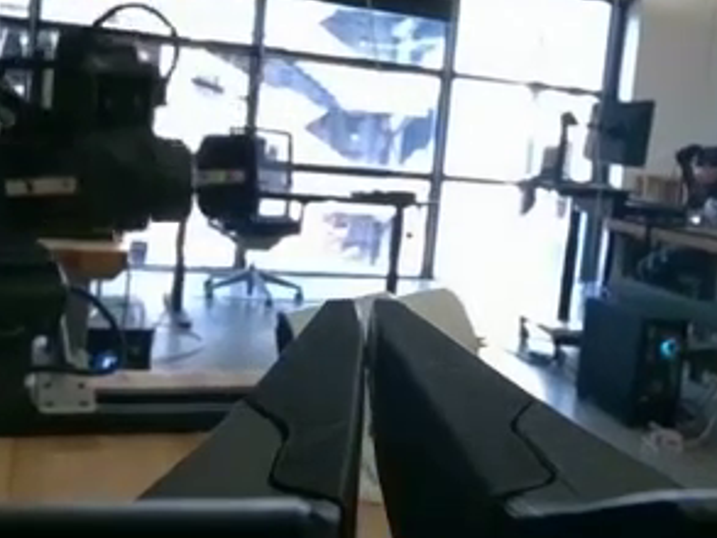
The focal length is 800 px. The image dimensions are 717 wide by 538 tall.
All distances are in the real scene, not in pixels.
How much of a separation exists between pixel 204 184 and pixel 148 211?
0.246 feet

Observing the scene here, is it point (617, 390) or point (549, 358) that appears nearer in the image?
point (617, 390)

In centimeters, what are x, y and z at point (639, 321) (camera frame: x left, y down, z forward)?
(-120.8, 22.0, 356.5)

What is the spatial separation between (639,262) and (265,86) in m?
2.240

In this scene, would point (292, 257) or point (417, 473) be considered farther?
point (292, 257)

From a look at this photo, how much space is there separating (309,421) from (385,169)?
4.814 meters

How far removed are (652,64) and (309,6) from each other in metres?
2.049

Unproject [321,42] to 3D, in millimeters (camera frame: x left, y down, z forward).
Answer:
(221, -1336, 4624)

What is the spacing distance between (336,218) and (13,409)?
4082 mm

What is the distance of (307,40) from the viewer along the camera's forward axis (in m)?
4.598

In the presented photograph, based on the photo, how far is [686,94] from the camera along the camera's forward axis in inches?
187.89

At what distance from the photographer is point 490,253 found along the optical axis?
5092 mm

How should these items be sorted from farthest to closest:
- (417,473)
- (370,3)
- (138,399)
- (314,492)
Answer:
1. (370,3)
2. (138,399)
3. (417,473)
4. (314,492)

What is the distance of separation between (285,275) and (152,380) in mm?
3879

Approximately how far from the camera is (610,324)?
3.710 m

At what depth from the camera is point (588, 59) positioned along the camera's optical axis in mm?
5067

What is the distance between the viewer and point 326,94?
4.678 m

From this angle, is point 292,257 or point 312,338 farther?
point 292,257

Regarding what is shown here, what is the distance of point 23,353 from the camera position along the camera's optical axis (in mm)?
697

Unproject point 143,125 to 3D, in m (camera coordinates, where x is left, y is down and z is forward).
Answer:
(0.149, -0.099, 0.538)

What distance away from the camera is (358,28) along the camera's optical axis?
4673 millimetres

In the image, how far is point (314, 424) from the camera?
0.071 metres

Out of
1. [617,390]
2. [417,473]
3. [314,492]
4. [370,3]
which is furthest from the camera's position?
[370,3]
